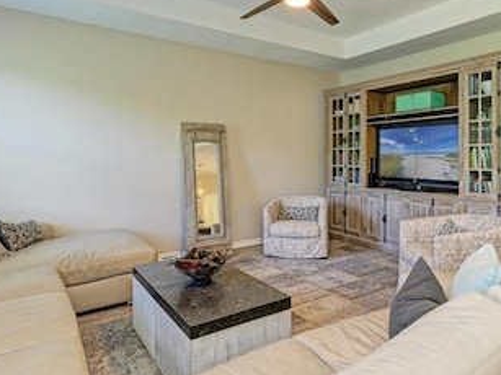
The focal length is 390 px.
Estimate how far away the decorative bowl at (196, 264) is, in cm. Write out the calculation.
Edge pixels: (169, 261), (227, 261)
Physical size ≈ 35.4 cm
Size in pixels = 227 - 169 = 58 px
Distance from the camera = focal length * physical size / size in pixels = 390 * 35.4 / 58 = 238.0 cm
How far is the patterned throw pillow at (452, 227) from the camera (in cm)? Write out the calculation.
Edge pixels: (436, 233), (469, 229)
Physical size ≈ 28.9 cm
Size in pixels = sqrt((469 - 436)^2 + (233 - 229)^2) = 33 px
Distance from the camera = focal length * physical size / size in pixels = 390 * 28.9 / 33 = 341.5 cm
